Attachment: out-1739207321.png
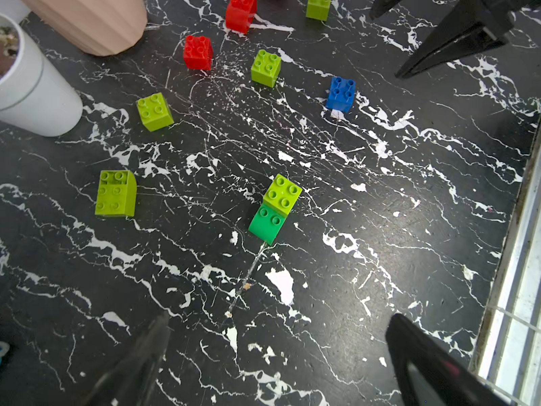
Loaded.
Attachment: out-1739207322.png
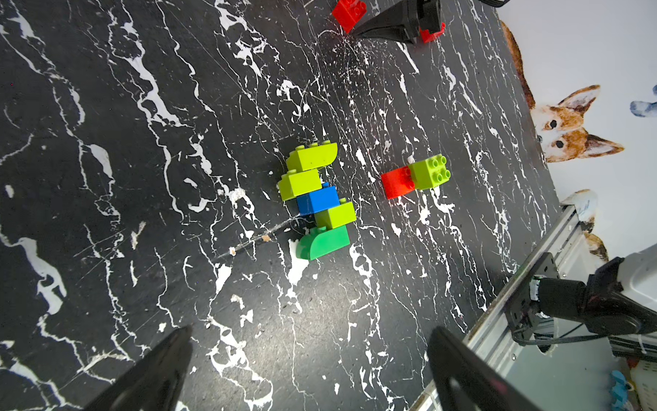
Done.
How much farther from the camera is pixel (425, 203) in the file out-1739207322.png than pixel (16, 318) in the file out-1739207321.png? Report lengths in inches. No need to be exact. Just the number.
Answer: 4
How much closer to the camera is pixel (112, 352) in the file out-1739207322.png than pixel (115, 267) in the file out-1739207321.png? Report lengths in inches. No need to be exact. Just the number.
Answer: 4
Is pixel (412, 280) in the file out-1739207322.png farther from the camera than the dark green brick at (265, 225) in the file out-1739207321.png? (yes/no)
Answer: Yes
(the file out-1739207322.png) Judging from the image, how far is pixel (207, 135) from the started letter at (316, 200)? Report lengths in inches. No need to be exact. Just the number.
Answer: 5
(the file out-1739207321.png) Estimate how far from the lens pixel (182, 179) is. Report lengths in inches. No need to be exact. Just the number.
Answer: 11
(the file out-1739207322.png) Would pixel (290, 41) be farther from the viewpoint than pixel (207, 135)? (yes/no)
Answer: Yes
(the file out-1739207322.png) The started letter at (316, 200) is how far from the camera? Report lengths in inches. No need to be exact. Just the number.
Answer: 9
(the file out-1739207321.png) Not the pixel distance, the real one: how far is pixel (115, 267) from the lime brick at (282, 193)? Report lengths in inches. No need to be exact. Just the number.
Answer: 8
